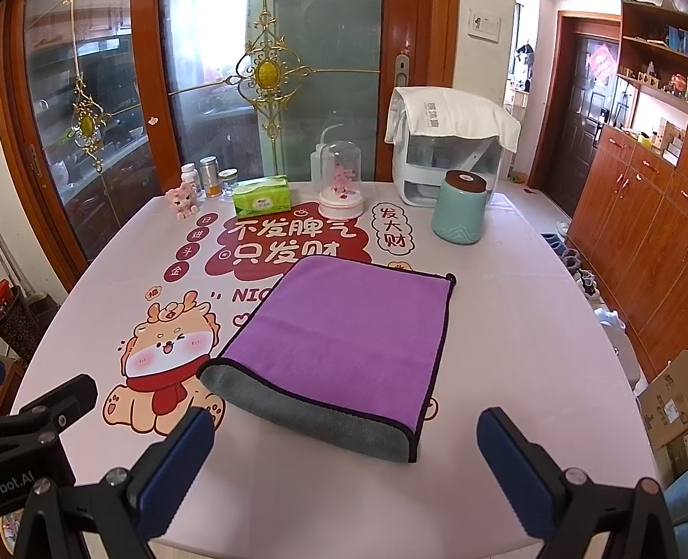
The spot at (583, 298) appears at a camera distance of 527 mm.
Depth-wise, of the spot at (548, 492) and the spot at (303, 216), the nearer is the spot at (548, 492).
The spot at (471, 168) is at a depth of 694 mm.
The distance between the lens and the spot at (366, 442) is 321 mm.
